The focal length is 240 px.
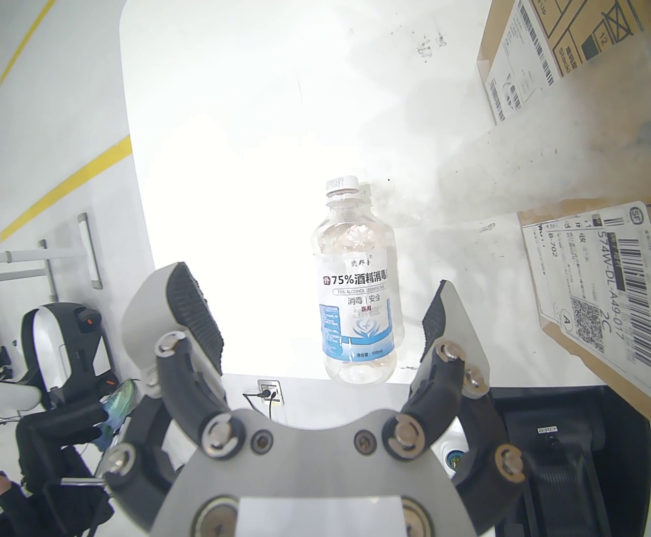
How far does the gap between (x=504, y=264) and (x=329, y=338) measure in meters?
0.163

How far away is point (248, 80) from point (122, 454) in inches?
13.19

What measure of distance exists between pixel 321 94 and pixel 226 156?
130mm

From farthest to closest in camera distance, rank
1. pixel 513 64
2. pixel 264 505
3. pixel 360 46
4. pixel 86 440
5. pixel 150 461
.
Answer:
1. pixel 86 440
2. pixel 360 46
3. pixel 513 64
4. pixel 150 461
5. pixel 264 505

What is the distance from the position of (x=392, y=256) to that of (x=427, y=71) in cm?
16.5

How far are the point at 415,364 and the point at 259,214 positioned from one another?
0.771 ft

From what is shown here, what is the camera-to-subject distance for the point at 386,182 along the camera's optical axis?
8.99 inches

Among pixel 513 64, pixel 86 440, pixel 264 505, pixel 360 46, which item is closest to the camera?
pixel 264 505

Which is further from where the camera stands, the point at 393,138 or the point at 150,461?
the point at 393,138

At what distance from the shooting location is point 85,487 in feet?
3.366

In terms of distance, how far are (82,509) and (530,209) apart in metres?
1.912

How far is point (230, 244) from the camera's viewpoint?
1.000 ft

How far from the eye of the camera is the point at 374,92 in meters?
0.220

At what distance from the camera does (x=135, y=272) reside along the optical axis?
1279 mm

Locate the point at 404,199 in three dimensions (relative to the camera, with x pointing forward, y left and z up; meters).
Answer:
(0.225, -0.081, 0.066)

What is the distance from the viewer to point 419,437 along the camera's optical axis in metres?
0.058

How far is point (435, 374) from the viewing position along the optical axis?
8.0 cm

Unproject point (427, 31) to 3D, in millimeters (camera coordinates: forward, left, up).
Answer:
(196, -97, 209)

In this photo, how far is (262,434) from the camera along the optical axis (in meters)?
0.061

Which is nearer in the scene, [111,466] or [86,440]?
[111,466]

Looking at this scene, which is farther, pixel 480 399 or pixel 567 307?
pixel 567 307

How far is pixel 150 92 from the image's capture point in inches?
12.67

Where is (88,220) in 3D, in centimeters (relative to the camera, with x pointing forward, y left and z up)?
(137.7, 136.8, 30.1)
